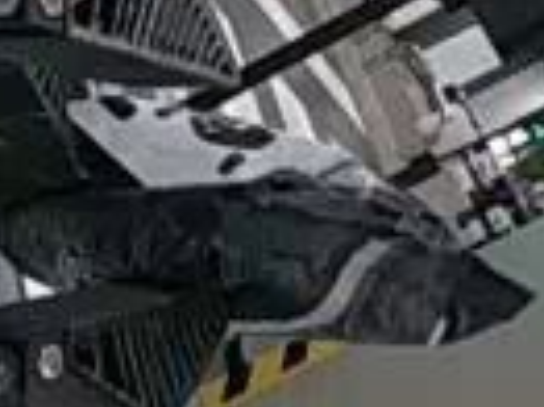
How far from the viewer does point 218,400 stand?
8.782ft

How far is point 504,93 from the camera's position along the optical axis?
9671 mm

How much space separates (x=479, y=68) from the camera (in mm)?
9771

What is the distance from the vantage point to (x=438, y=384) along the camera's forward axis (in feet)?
7.793

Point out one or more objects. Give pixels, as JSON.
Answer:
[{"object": "packet", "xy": [359, 276]}]

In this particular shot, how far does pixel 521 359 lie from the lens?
2.291 metres
